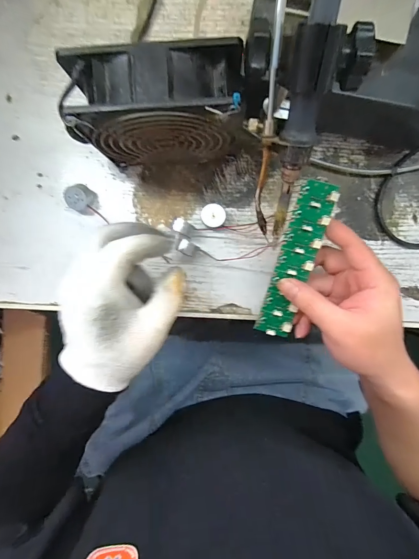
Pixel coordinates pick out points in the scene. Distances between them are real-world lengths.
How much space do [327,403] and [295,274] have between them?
28.2 centimetres

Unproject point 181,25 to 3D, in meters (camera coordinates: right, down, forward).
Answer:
(-0.028, -0.252, 0.308)

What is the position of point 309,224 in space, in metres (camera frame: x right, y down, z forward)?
(0.084, -0.046, 0.259)

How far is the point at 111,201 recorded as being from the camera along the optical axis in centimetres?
31.9

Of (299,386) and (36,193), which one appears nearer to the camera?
(36,193)

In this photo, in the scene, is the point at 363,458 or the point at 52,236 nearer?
the point at 52,236

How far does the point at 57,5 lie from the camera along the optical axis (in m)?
0.305

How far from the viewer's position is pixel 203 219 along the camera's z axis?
30.7 cm

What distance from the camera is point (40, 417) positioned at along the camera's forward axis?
0.322 meters

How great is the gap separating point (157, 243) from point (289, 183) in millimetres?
104

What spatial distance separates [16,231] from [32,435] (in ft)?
0.687

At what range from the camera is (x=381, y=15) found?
0.705ft

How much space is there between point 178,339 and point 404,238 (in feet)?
0.988

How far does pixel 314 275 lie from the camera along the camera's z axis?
0.291 m

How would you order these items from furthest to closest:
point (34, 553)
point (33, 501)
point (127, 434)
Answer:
1. point (127, 434)
2. point (33, 501)
3. point (34, 553)

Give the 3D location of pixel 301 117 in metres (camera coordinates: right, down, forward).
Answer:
(0.055, -0.097, 0.185)

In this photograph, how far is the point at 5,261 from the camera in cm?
32.0

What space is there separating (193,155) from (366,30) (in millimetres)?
163

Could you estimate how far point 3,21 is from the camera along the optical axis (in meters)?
0.302

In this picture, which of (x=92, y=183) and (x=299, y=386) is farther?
(x=299, y=386)

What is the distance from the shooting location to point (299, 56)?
0.545ft

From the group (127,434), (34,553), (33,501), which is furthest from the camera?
(127,434)

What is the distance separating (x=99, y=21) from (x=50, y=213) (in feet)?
0.643
